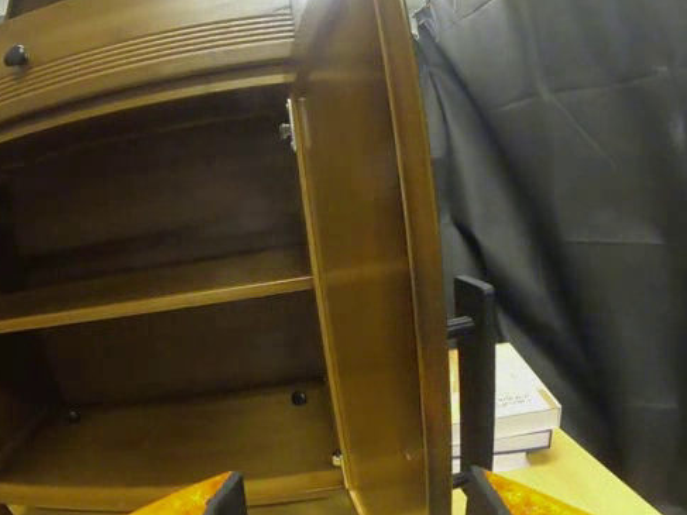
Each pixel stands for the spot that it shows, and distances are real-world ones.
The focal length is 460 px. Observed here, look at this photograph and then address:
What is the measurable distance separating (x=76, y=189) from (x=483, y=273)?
0.980 metres

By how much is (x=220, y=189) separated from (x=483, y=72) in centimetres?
88.4

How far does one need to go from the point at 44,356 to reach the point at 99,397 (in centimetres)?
13.2

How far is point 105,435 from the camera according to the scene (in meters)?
0.561

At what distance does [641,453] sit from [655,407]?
0.134 meters

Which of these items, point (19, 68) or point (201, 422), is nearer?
point (19, 68)

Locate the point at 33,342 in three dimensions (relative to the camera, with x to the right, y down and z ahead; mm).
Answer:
(-541, 154, 637)

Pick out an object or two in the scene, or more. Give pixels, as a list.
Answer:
- upright dark handle [474,377]

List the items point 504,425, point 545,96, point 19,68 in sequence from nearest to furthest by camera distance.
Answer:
point 19,68 < point 504,425 < point 545,96

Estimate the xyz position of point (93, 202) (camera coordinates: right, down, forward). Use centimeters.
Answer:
(-38.3, -10.2, 61.6)

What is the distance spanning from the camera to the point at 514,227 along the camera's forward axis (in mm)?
1088

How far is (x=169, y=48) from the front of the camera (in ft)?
1.137

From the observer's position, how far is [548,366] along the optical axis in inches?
39.66

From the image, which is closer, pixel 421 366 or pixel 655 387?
pixel 421 366

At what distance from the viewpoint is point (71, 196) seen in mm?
608

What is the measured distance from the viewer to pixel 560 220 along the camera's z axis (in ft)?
3.055

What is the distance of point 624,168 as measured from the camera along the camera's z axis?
0.744 metres

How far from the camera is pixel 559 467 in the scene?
0.524m
